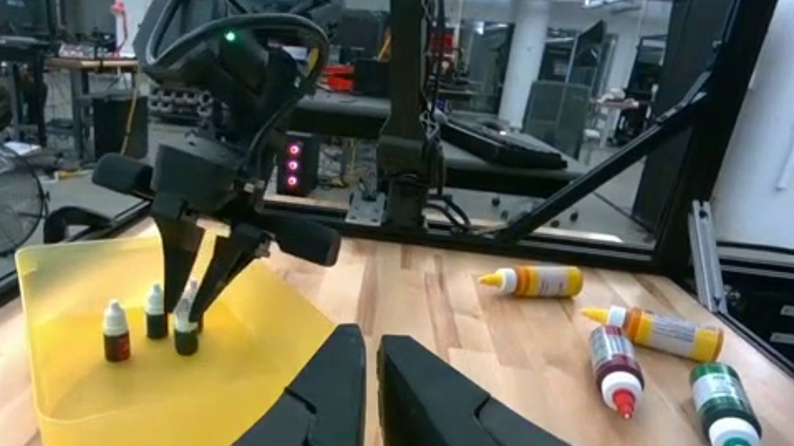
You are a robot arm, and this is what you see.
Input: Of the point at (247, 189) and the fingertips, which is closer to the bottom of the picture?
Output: the fingertips
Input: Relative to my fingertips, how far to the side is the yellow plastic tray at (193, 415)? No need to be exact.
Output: left: 0.09 meters
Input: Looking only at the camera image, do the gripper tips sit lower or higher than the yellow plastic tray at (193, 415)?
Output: higher
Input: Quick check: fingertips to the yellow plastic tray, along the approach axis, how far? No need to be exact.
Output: roughly 0.16 meters
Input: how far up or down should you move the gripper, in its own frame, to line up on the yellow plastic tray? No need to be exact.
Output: down: 0.13 meters
